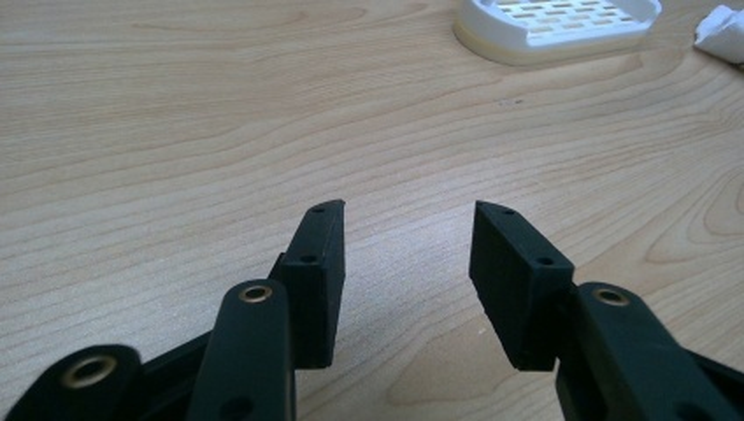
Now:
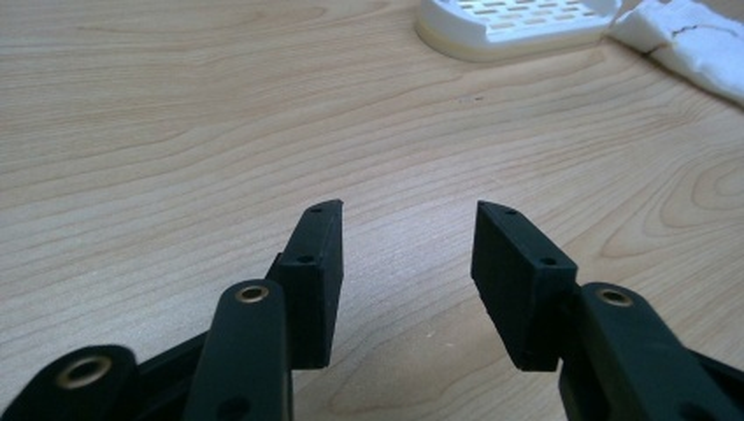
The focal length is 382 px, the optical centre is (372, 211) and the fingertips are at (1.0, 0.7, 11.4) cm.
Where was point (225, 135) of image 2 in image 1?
[276, 132]
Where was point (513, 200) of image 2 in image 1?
[555, 204]
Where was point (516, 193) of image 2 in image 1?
[559, 196]
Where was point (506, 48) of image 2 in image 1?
[545, 52]
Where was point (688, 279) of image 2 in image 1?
[735, 287]
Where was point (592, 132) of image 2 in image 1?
[632, 137]
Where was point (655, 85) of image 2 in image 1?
[695, 91]
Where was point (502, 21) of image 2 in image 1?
[540, 25]
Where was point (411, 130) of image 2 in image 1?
[454, 131]
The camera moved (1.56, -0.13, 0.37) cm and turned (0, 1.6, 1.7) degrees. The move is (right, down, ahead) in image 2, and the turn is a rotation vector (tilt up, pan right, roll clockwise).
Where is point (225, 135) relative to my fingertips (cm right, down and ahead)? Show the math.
Same point in image 1: (276, 132)
Lens distortion: small
With the camera's turn undone = (276, 132) rotated by (0, -1.6, -1.7) degrees = (262, 134)
Disparity in x = 262 - 225 = 37 px
Pixels from centre = 262 - 372 = -110 px
Depth = (focal length × move right - pixels from centre × move ahead) / disparity = (382 × 1.56 - (-110) × 0.37) / 37 = (595.92 - (-40.7)) / 37 = 636.62 / 37 = 17.2 cm
Right of the camera = (x - centre x) × depth / focal length = (225 - 372) × 17.2 / 382 = -6.6 cm
Down from the camera = (y - centre y) × depth / focal length = (135 - 211) × 17.2 / 382 = -3.4 cm
Offset = (right, down, depth) - fingertips = (-6.6, -3.4, 17.2) - (1.0, 0.7, 11.4) = (-7.6, -4.1, 5.8) cm
Between the fingers? no
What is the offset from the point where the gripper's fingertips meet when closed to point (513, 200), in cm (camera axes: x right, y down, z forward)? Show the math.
Same point in image 1: (555, 204)
Lens distortion: small
With the camera's turn undone = (555, 204) rotated by (0, -1.6, -1.7) degrees = (542, 199)
Disparity in x = 542 - 513 = 29 px
Pixels from centre = 542 - 372 = 170 px
Depth = (focal length × move right - pixels from centre × move ahead) / disparity = (382 × 1.56 - 170 × 0.37) / 29 = (595.92 - 62.9) / 29 = 533.02 / 29 = 18.4 cm
Right of the camera = (x - centre x) × depth / focal length = (513 - 372) × 18.4 / 382 = 6.8 cm
Down from the camera = (y - centre y) × depth / focal length = (200 - 211) × 18.4 / 382 = -0.5 cm
Offset = (right, down, depth) - fingertips = (6.8, -0.5, 18.4) - (1.0, 0.7, 11.4) = (5.8, -1.2, 7.0) cm
Between the fingers? no
